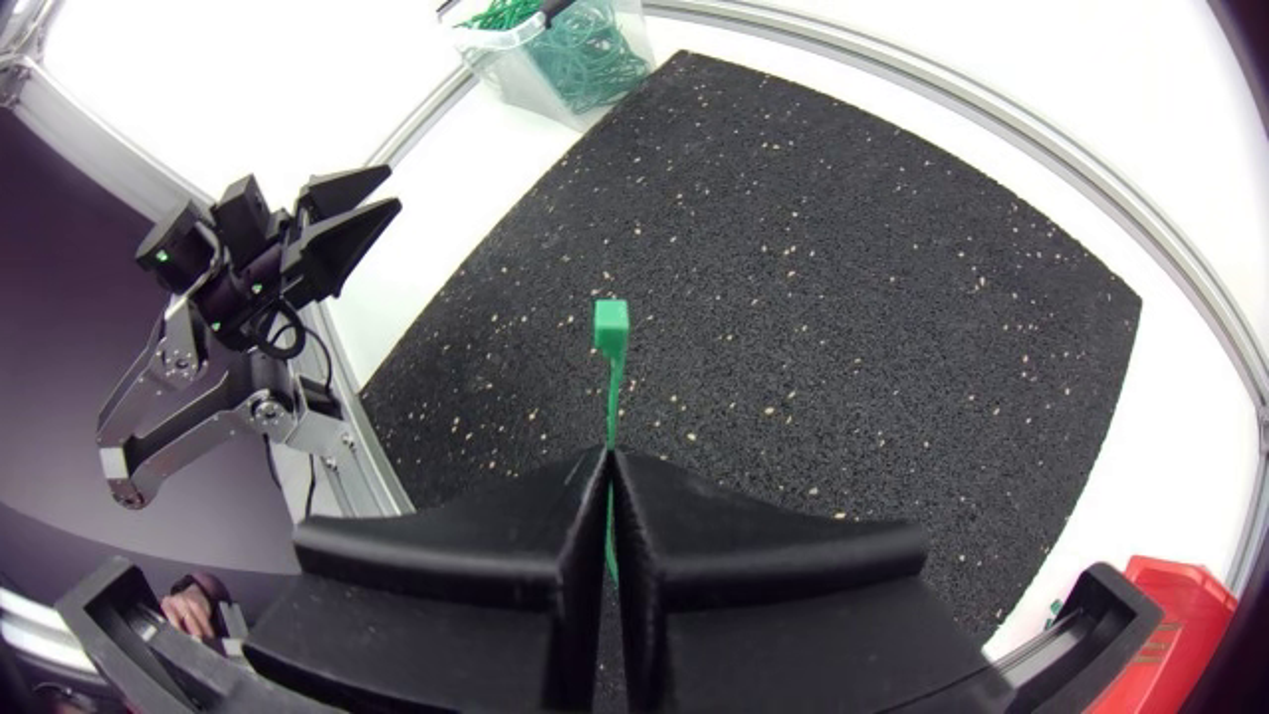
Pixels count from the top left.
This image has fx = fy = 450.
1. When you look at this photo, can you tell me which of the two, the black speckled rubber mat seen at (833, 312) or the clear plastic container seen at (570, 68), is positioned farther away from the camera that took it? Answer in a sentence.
Of the black speckled rubber mat seen at (833, 312) and the clear plastic container seen at (570, 68), the more distant from the viewpoint is the clear plastic container.
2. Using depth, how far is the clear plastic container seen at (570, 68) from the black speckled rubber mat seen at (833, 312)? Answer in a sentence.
In the real scene, the clear plastic container seen at (570, 68) and the black speckled rubber mat seen at (833, 312) are separated by 14.3 inches, point to point.
